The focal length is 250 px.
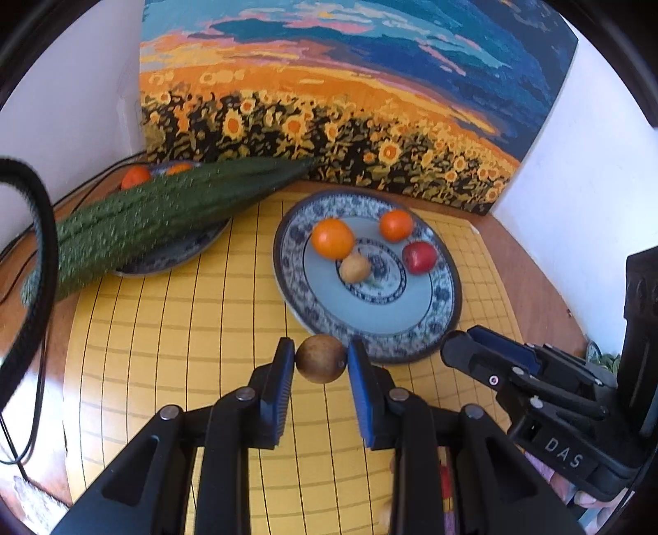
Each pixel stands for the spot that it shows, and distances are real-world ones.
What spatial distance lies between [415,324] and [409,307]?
0.02 m

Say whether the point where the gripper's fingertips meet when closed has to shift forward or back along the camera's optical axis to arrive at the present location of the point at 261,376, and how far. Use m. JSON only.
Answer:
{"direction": "back", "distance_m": 0.040}

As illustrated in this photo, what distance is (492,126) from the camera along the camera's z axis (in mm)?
214

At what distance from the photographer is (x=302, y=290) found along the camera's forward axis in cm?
18.7

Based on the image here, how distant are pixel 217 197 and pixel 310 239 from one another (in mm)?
88

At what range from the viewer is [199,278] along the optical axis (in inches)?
7.22

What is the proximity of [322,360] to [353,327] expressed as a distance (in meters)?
0.08

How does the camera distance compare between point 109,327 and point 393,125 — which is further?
point 393,125

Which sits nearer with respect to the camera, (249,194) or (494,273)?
(249,194)

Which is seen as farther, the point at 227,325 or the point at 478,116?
the point at 478,116

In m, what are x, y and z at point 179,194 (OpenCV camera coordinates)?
(-0.101, -0.063, 0.156)

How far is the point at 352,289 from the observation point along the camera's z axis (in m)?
0.20

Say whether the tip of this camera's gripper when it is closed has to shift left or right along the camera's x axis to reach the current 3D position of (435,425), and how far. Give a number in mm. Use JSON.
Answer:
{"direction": "right", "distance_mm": 39}

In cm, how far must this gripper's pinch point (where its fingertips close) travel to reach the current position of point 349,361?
2.3

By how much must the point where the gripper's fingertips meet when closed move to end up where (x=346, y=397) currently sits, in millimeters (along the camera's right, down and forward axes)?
(21, 47, 32)

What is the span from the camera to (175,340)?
155 millimetres

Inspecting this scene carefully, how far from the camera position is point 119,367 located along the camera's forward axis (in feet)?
0.43

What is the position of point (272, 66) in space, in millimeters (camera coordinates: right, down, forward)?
(-41, -193, 163)

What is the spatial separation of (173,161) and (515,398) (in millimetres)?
341

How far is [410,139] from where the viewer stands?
0.784 ft

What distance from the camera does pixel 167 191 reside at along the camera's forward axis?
15.8cm

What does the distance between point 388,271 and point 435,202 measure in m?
0.18

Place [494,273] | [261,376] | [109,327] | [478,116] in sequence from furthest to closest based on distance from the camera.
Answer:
[494,273] → [478,116] → [109,327] → [261,376]

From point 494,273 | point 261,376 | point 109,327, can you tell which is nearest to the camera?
point 261,376

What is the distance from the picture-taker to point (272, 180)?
0.20m

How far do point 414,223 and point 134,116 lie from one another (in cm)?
35.8

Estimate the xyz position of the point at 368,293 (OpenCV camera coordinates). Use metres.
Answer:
(0.042, 0.011, 0.204)
